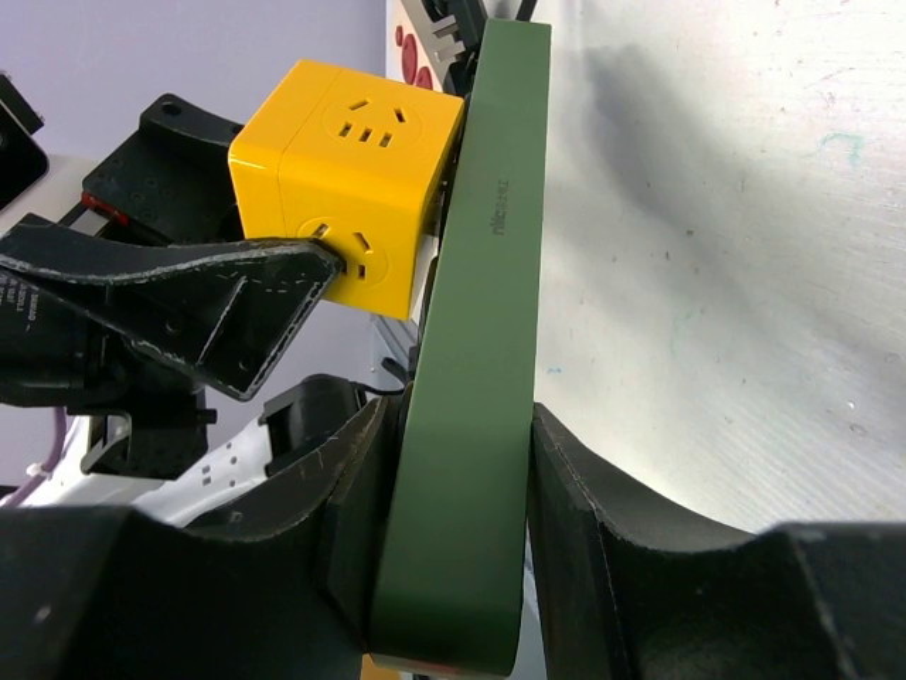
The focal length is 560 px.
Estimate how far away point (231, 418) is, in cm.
76.6
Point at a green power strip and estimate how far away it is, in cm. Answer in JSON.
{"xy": [448, 591], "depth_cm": 10.7}
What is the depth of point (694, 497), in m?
0.24
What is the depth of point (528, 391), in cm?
13.1
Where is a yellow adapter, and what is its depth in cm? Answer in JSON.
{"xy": [337, 163], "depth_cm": 16.1}
